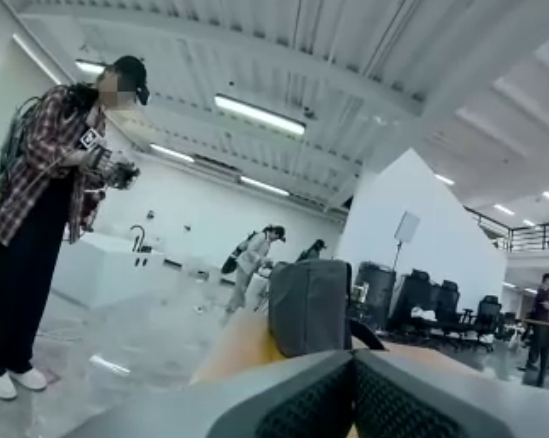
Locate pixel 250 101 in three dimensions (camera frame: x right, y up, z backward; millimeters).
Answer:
(-372, 1589, -3407)

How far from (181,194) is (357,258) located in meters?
3.63

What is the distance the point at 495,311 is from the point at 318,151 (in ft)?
14.29

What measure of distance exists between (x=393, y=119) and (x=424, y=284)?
94.49 inches

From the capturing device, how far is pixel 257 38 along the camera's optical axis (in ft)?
7.39

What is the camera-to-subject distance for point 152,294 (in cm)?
376.2

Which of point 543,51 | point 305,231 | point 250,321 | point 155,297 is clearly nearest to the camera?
point 250,321

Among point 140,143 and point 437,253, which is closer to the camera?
point 437,253

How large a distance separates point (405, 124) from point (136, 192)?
16.320 feet

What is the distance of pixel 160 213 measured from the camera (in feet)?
16.86

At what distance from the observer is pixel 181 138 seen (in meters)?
5.20

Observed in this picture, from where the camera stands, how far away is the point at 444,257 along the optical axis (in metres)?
3.49

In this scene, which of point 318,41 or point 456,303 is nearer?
point 318,41

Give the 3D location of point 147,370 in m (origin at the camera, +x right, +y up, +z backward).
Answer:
(-1.055, -1.151, -1.844)

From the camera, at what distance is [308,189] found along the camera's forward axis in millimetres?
4987

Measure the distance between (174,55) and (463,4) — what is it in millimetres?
3088

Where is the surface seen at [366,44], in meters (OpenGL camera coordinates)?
(0.710, 1.548, -1.899)

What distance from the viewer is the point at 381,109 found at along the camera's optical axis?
2.54m

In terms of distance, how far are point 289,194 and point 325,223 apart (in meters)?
0.94

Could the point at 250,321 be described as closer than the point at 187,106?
Yes

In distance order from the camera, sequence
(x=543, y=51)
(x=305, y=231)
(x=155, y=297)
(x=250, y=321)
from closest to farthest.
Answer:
(x=250, y=321) < (x=543, y=51) < (x=155, y=297) < (x=305, y=231)

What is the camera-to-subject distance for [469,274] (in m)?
3.48

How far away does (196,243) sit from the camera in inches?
200.56
